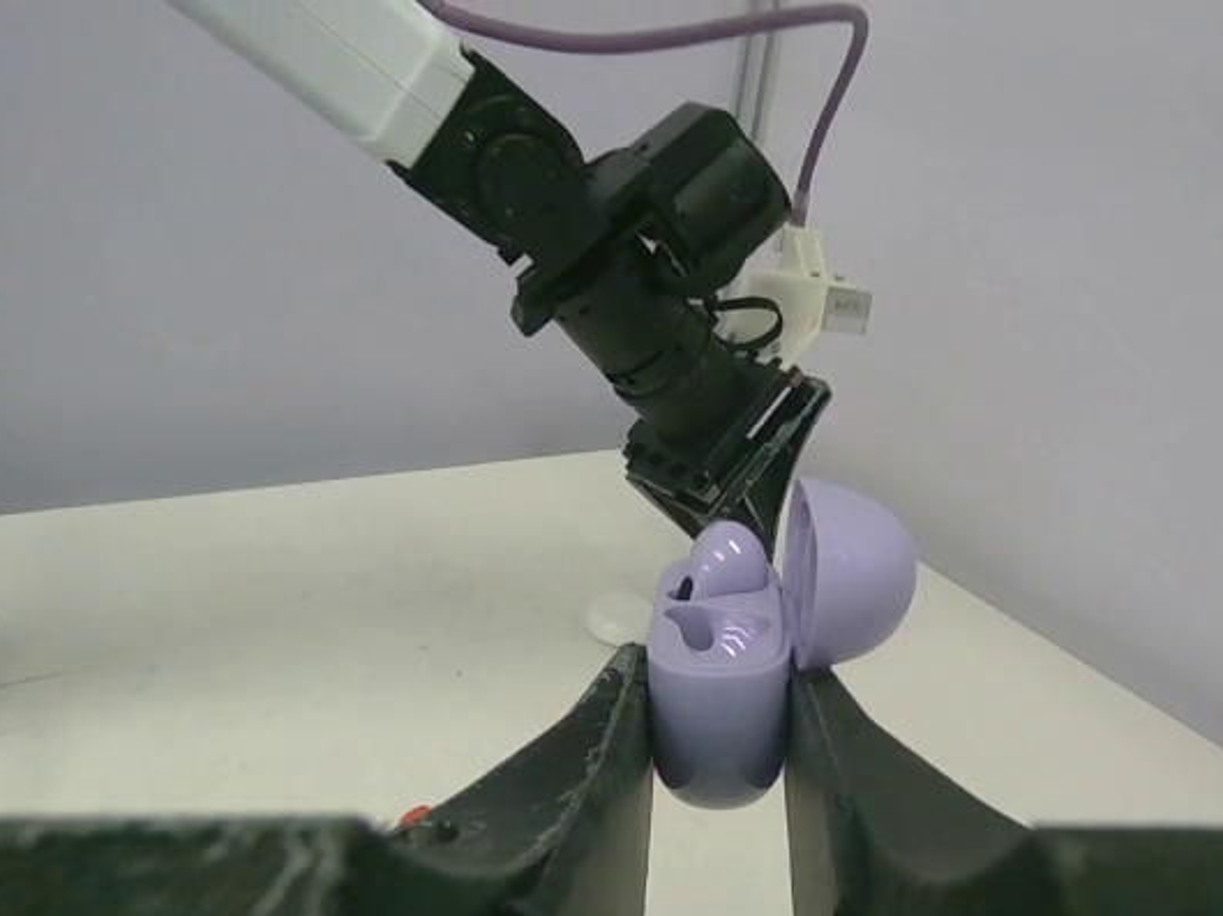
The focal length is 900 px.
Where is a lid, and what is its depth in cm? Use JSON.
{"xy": [848, 552], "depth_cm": 12.1}
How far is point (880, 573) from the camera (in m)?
0.122
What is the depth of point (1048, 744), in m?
0.587
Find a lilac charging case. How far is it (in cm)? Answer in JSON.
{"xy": [730, 633], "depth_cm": 12.8}
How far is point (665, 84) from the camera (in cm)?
83.8
